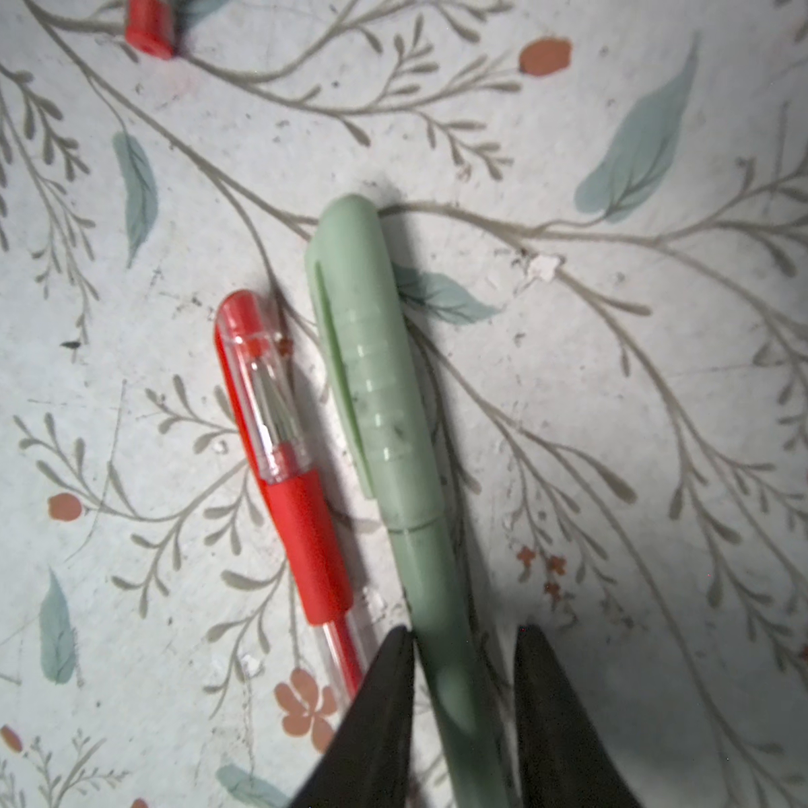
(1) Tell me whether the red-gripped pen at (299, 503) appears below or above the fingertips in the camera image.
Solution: above
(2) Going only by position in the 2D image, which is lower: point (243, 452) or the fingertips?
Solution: the fingertips
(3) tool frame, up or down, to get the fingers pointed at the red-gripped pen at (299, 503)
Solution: up
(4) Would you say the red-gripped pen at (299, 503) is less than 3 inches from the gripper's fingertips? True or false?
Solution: true
